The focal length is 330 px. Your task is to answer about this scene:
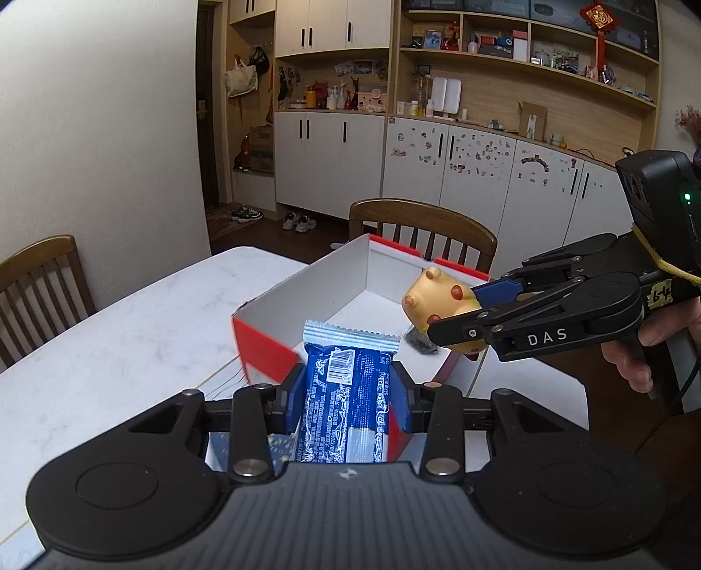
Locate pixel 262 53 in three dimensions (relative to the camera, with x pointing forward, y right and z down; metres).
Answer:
(2.428, -0.808, -2.262)

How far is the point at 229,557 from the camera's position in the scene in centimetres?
3.5

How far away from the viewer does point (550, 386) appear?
39.7cm

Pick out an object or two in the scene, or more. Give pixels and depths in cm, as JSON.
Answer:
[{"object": "open red box", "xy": [281, 355], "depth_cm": 30.8}, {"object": "blue snack packet", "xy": [344, 404], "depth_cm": 13.9}, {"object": "toy", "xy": [438, 302], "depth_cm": 22.2}]

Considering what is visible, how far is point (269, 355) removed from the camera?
12.67 inches

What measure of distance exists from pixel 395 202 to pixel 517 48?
1443 mm

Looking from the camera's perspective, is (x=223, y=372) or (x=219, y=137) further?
(x=219, y=137)

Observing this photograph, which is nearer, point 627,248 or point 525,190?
point 627,248

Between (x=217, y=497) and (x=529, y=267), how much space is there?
0.805ft

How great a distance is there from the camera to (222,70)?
2.339 metres

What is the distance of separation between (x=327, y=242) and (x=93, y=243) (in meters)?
1.793

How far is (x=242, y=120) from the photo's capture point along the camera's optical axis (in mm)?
2750

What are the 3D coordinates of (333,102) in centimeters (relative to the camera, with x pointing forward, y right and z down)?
(229.8, -11.4, -150.7)

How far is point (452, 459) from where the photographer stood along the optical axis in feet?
0.205

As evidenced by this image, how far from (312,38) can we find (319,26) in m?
0.108

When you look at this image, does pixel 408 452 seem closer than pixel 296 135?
Yes

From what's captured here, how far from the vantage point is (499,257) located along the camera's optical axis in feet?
6.192

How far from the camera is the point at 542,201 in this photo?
1.581 meters
